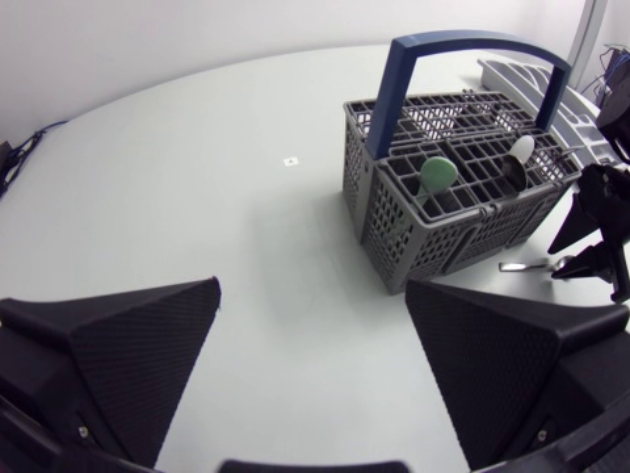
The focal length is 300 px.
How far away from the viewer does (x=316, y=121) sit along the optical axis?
431 millimetres

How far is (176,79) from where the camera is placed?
1.796 ft

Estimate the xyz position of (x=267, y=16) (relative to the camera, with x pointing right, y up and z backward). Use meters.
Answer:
(-0.105, 0.475, -0.512)

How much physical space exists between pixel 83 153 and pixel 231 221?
1.246ft

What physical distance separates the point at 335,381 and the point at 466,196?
182mm

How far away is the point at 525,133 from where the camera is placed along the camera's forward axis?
0.24 m

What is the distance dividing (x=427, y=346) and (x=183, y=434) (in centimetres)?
23.0

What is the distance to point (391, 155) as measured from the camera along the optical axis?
21.2 cm

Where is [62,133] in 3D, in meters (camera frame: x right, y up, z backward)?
(-0.588, 0.224, -0.473)

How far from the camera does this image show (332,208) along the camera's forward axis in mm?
337

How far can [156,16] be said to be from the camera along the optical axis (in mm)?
423

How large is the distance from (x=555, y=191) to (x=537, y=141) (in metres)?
0.06

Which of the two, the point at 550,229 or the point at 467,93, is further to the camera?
the point at 550,229

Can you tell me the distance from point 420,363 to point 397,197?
0.15 m

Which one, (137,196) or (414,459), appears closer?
(414,459)

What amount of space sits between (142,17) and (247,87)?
297 millimetres

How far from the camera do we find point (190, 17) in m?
0.46

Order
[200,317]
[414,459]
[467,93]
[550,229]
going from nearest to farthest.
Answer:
[200,317] < [414,459] < [467,93] < [550,229]

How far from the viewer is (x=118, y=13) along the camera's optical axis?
378 millimetres

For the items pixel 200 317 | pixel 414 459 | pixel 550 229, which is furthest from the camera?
pixel 550 229

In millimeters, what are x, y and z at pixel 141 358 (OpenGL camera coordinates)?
(-45, -33, -64)

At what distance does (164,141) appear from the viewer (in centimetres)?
41.8
